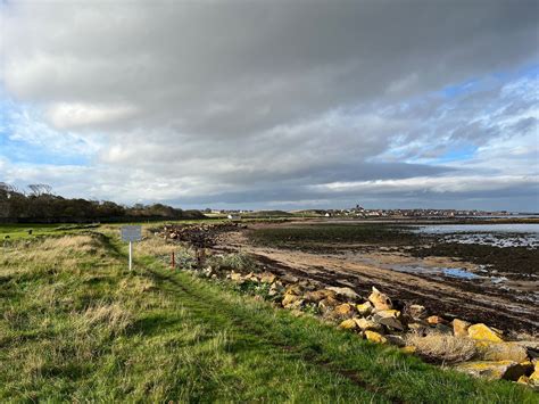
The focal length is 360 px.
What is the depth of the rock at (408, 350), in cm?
727.7
